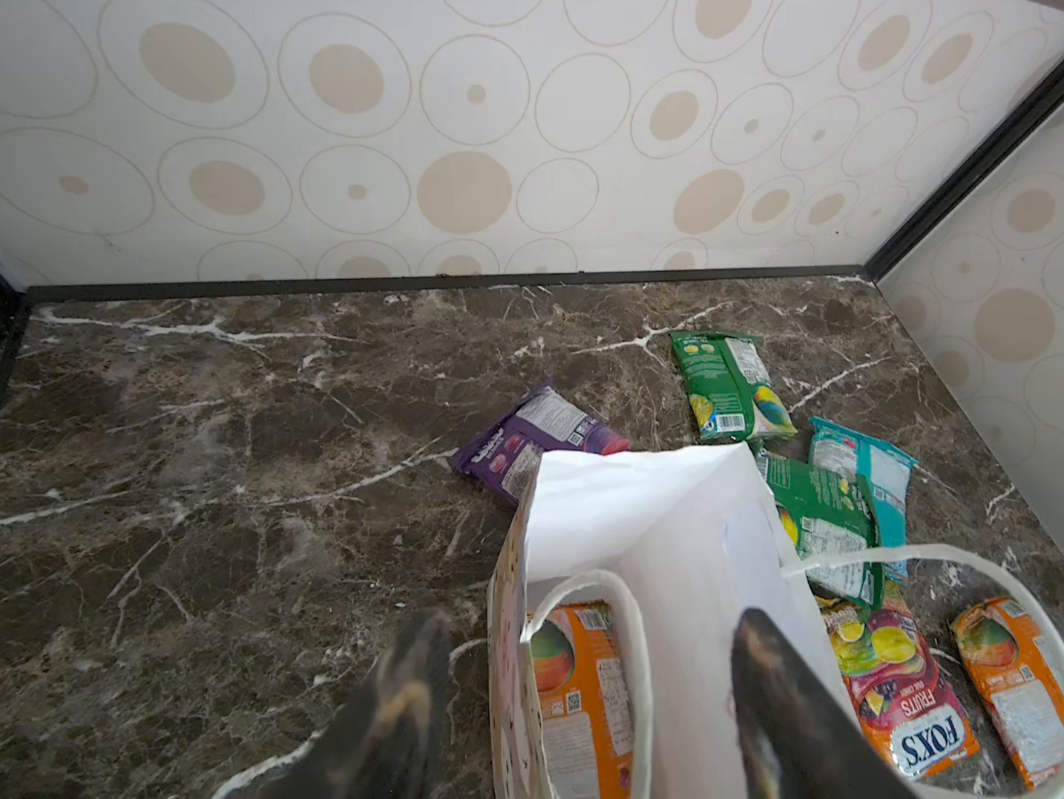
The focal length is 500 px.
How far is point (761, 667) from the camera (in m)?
0.08
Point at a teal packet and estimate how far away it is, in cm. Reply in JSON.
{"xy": [850, 454], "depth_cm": 60.4}
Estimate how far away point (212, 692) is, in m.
0.35
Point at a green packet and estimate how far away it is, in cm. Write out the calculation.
Location: (737, 404)
Endpoints: (718, 332), (749, 438)
Size in the image = sqrt((749 - 718)**2 + (438 - 332)**2) = 110 px
Real size ~ 14.0 cm
Depth = focal length * real size / size in the image = 500 * 14.0 / 110 = 63.6 cm
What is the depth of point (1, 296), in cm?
46.0
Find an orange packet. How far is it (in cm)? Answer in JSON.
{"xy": [588, 729], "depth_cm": 36.4}
